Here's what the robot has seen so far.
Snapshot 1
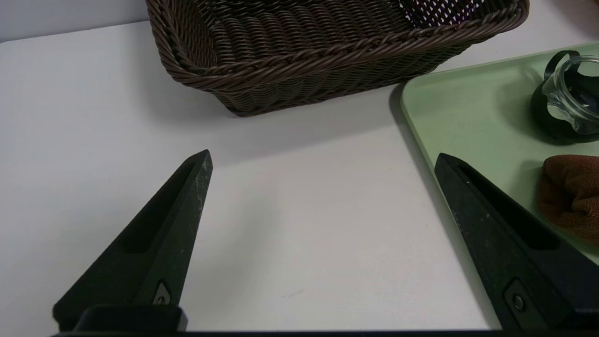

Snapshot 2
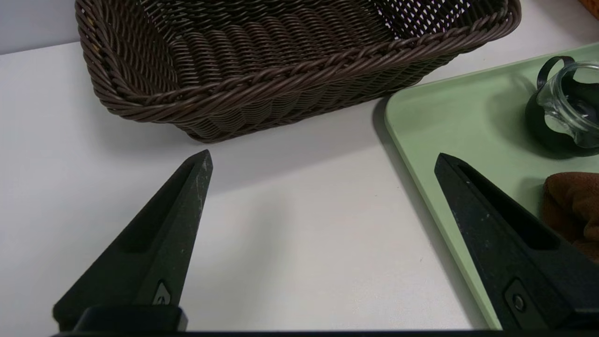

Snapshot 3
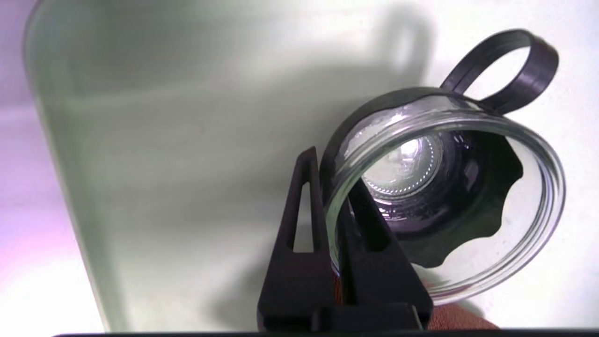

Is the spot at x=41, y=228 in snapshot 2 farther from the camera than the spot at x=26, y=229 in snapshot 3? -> Yep.
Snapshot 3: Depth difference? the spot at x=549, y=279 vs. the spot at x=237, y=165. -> 2.5 centimeters.
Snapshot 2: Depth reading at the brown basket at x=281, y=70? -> 18.1 centimeters.
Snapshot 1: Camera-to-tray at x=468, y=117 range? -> 30.8 centimeters.
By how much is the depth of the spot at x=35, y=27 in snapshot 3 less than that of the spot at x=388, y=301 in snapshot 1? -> 11.4 centimeters.
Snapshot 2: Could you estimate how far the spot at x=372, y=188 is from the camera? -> 25.7 centimeters.
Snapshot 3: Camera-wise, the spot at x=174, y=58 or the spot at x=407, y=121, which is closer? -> The spot at x=407, y=121.
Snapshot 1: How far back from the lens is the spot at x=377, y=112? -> 31.3 centimeters.
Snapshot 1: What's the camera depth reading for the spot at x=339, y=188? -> 27.7 centimeters.
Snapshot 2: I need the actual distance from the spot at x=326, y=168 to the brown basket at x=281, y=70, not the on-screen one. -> 10.8 centimeters.
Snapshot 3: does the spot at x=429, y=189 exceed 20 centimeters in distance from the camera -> Nope.
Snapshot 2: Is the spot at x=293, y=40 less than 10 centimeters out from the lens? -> Nope.
